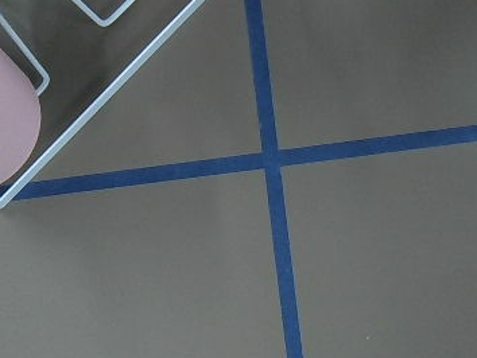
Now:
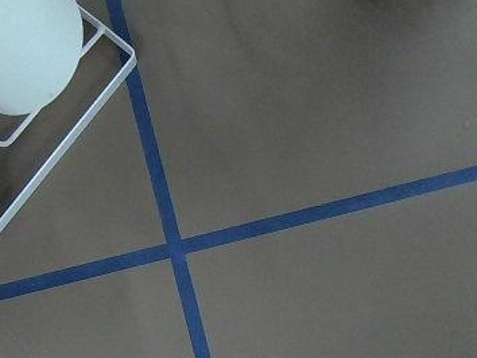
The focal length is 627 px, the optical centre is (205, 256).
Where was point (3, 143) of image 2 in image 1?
[102, 21]
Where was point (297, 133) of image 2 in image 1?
[420, 49]
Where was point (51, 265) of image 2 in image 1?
[139, 161]
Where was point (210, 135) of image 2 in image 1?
[325, 39]
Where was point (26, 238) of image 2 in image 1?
[115, 129]
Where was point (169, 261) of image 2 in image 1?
[262, 172]
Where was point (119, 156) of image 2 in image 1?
[223, 52]
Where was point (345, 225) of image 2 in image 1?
[458, 155]
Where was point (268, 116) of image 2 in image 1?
[391, 25]
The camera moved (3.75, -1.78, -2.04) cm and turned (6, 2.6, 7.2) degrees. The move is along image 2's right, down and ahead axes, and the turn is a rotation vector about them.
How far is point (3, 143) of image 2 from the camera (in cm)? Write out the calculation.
In image 1: (102, 21)
Lens distortion: small
With the camera's turn undone = (102, 21) rotated by (-6, -2.6, -7.2) degrees = (52, 107)
Shift in x = 52 - 3 = 49 px
Pixels from centre = 52 - 205 = -153 px
Depth = (focal length * move right - pixels from centre * move ahead) / shift = (627 * 3.75 - (-153) * (-2.04)) / 49 = (2351.25 - 312.12) / 49 = 2039.13 / 49 = 41.6 cm
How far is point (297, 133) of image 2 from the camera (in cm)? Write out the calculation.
In image 1: (420, 49)
Lens distortion: small
With the camera's turn undone = (420, 49) rotated by (-6, -2.6, -7.2) degrees = (361, 100)
Shift in x = 361 - 297 = 64 px
Pixels from centre = 361 - 205 = 156 px
Depth = (focal length * move right - pixels from centre * move ahead) / shift = (627 * 3.75 - 156 * (-2.04)) / 64 = (2351.25 - (-318.24)) / 64 = 2669.49 / 64 = 41.7 cm
